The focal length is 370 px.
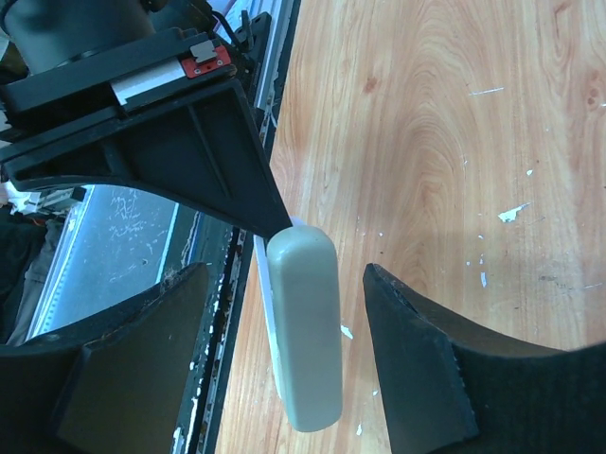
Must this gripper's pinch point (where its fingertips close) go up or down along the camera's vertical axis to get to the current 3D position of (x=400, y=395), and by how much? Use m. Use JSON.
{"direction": "down", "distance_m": 0.026}

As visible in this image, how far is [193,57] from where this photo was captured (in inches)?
5.86

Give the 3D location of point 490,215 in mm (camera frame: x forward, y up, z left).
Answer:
(228, 6, -119)

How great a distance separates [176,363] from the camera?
11.4cm

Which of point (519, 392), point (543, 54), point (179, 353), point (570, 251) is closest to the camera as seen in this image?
point (519, 392)

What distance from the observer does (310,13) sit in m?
0.428

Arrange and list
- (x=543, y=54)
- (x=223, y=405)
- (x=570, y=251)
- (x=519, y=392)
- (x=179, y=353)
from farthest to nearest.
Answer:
(x=223, y=405), (x=543, y=54), (x=570, y=251), (x=179, y=353), (x=519, y=392)

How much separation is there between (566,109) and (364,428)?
23.5 cm

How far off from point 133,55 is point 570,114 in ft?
0.777

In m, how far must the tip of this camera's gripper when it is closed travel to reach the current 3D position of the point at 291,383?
0.056

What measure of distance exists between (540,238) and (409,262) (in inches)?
3.10

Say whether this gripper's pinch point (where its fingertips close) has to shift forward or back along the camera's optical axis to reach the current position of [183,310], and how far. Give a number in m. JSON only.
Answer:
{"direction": "back", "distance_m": 0.030}

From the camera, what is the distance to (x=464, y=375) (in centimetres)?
6.0

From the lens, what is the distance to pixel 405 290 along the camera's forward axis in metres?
0.111

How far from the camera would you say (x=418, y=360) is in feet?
0.271

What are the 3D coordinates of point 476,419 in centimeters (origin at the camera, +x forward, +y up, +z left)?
(6.0, -3.2, -2.9)

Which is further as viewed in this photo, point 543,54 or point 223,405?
point 223,405

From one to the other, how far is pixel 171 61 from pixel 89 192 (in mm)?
697

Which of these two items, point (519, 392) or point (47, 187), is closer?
point (519, 392)

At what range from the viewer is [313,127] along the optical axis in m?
0.362

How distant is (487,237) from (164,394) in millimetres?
200

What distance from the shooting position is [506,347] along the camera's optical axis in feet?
0.221

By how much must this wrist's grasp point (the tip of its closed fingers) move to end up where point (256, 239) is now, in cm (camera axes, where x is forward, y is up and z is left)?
(4.6, 1.2, 1.7)

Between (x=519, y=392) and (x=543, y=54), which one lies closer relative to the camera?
(x=519, y=392)

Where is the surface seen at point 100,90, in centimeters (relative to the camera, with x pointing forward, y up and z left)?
(14.3, 5.3, 7.8)

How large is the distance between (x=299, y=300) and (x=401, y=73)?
240 mm

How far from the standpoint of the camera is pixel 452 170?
0.254 meters
